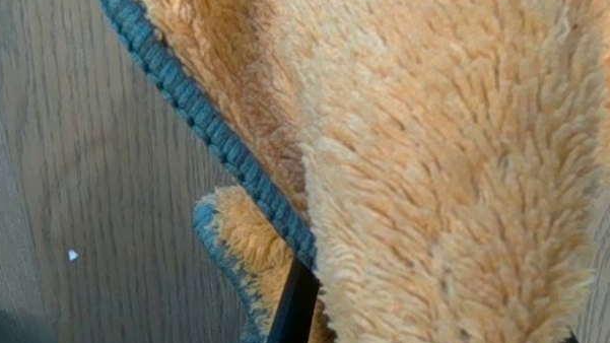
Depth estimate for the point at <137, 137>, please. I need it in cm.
44.7 centimetres
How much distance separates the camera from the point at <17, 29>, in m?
0.432 metres
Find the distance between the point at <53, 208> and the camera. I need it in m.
0.475 metres
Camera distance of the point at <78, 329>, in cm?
51.0 centimetres
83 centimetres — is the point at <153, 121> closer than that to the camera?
yes
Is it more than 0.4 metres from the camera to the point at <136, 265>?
yes
